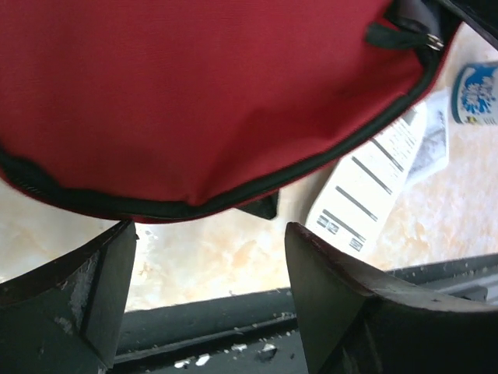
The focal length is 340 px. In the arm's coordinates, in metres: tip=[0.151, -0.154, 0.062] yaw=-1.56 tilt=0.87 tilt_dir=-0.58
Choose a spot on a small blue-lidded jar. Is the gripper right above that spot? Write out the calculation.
Small blue-lidded jar: at (492, 89)
Where the gripper would land: (170, 212)
Gap right in the image: about 0.340 m
Gap up in the image: about 0.082 m
Image right, in the arm's axes = (cos(yaw), sin(yaw)) = (cos(-1.56), sin(-1.56)) = (0.011, -1.000)
Image up, in the arm's axes = (-sin(yaw), cos(yaw)) = (1.000, 0.011)
Move = gap right * image right + gap up * image up = 0.340 * (0.011, -1.000) + 0.082 * (1.000, 0.011) = (0.086, -0.339) m
Goal = tip + move = (0.151, -0.154) + (0.086, -0.339) = (0.237, -0.493) m
Distance to move = sqrt(0.086^2 + (-0.339)^2) = 0.350 m
Lined up (within 0.02 m)? 0.350 >= 0.02, so no
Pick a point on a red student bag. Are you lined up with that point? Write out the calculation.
Red student bag: at (145, 109)
Where the gripper would land: (170, 212)
Gap right in the image: about -0.013 m
Gap up in the image: about 0.053 m
Image right, in the arm's axes = (cos(yaw), sin(yaw)) = (cos(-1.56), sin(-1.56)) = (0.011, -1.000)
Image up, in the arm's axes = (-sin(yaw), cos(yaw)) = (1.000, 0.011)
Move = gap right * image right + gap up * image up = -0.013 * (0.011, -1.000) + 0.053 * (1.000, 0.011) = (0.053, 0.014) m
Goal = tip + move = (0.151, -0.154) + (0.053, 0.014) = (0.204, -0.140) m
Distance to move = sqrt(0.053^2 + 0.014^2) = 0.055 m
Lined up (within 0.02 m)? 0.055 >= 0.02, so no
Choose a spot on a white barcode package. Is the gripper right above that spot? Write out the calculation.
White barcode package: at (354, 202)
Where the gripper would land: (170, 212)
Gap right in the image: about 0.156 m
Gap up in the image: about -0.013 m (as if seen from straight overhead; perspective puts the point's pixel above the landing spot)
Image right, in the arm's axes = (cos(yaw), sin(yaw)) = (cos(-1.56), sin(-1.56)) = (0.011, -1.000)
Image up, in the arm's axes = (-sin(yaw), cos(yaw)) = (1.000, 0.011)
Move = gap right * image right + gap up * image up = 0.156 * (0.011, -1.000) + (-0.013) * (1.000, 0.011) = (-0.011, -0.156) m
Goal = tip + move = (0.151, -0.154) + (-0.011, -0.156) = (0.140, -0.310) m
Distance to move = sqrt((-0.011)^2 + (-0.156)^2) = 0.156 m
Lined up (within 0.02 m)? 0.156 >= 0.02, so no
